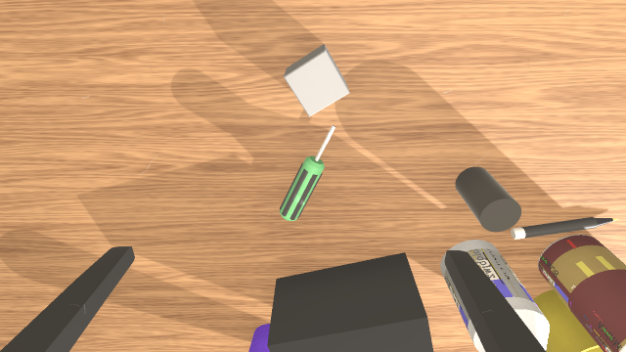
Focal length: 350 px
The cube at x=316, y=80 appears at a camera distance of 26.2 cm.
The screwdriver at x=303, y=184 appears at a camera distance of 32.3 cm.
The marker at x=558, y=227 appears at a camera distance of 35.6 cm.
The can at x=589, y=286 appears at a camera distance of 32.1 cm.
